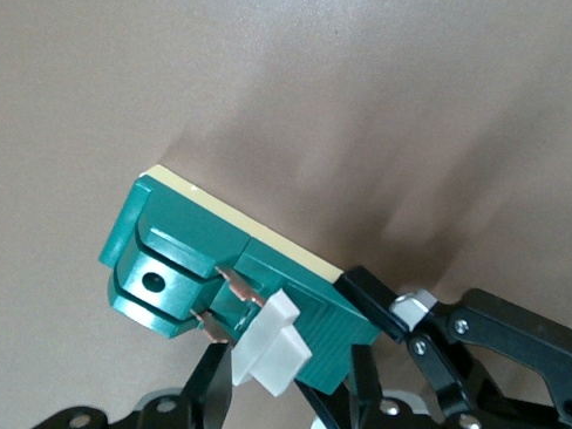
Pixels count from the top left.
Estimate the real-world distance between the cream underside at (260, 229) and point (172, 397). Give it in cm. 9.2 centimeters
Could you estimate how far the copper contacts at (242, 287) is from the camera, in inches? 6.9 inches
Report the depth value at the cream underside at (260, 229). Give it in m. 0.204 meters
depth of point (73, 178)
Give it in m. 0.214 meters
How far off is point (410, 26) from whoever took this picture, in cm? 17.2 centimeters
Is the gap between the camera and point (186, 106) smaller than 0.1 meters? No
